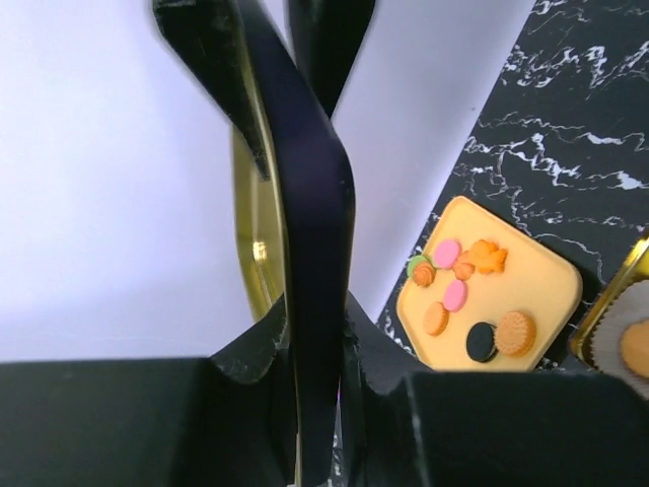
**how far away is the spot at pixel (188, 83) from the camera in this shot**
0.608 metres

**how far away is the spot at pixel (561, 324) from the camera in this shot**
0.356 metres

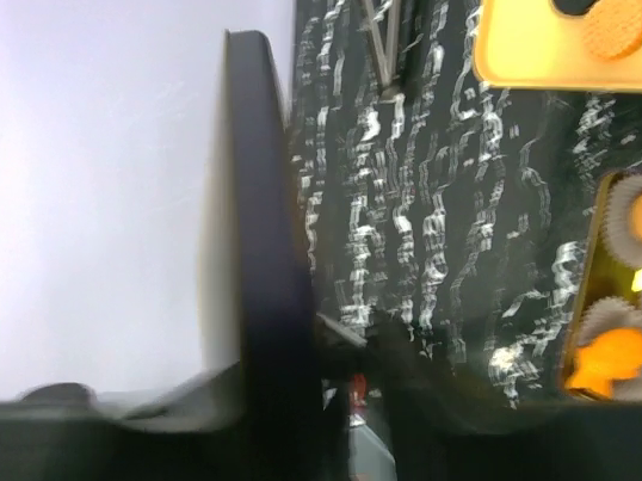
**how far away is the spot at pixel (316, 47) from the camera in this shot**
0.714 metres

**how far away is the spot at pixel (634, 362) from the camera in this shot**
0.319 metres

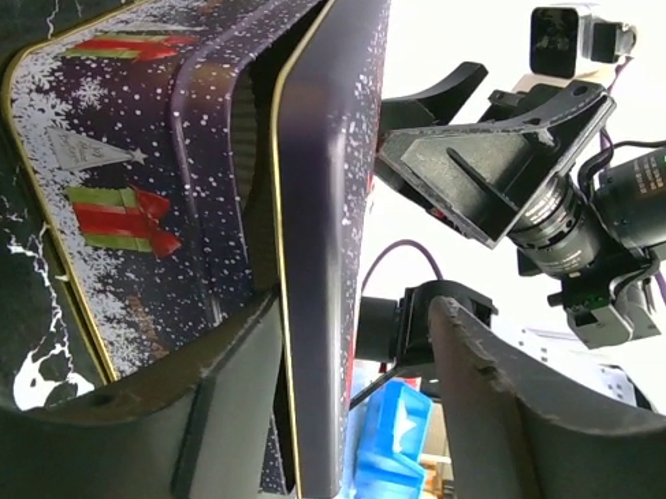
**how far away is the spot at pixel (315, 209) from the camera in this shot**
0.123 metres

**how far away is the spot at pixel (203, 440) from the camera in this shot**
0.078 metres

